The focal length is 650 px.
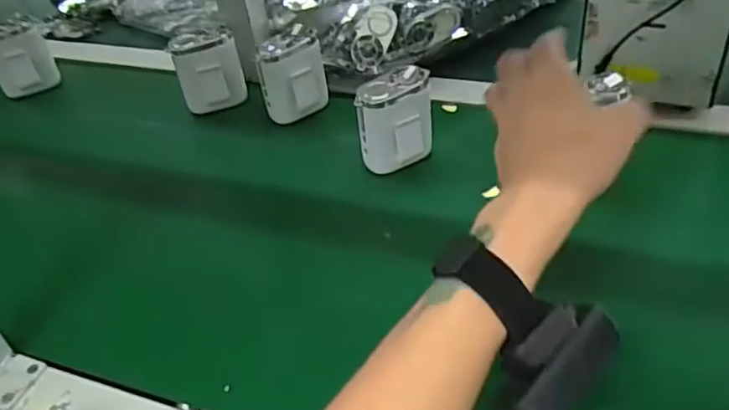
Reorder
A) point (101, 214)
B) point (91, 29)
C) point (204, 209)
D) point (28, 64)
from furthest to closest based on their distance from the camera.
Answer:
point (91, 29) > point (28, 64) > point (204, 209) > point (101, 214)

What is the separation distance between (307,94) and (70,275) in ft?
0.951

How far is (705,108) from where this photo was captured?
61.1 cm

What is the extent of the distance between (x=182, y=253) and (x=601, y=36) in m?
0.450

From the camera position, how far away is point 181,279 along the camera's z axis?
24.87 inches

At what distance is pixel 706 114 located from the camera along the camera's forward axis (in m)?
0.614

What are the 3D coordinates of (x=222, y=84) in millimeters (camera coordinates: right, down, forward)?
(-153, -130, 700)

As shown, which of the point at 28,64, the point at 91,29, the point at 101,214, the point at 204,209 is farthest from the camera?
the point at 91,29

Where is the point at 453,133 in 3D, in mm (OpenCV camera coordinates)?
(90, -72, 652)

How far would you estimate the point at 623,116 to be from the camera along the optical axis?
376mm

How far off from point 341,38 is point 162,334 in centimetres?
35.4

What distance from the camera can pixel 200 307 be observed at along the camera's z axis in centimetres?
64.5

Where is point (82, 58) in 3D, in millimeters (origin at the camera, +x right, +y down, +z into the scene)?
(-371, -193, 854)

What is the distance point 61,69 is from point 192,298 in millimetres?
400

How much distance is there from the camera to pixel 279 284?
0.735m

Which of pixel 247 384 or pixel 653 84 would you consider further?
pixel 247 384

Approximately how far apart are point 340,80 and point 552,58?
0.377 meters

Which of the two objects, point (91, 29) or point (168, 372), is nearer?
point (168, 372)

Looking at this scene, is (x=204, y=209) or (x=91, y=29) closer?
(x=204, y=209)

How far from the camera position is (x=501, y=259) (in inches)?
12.68

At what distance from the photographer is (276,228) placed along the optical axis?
736mm

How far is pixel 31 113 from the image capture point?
75.5 cm
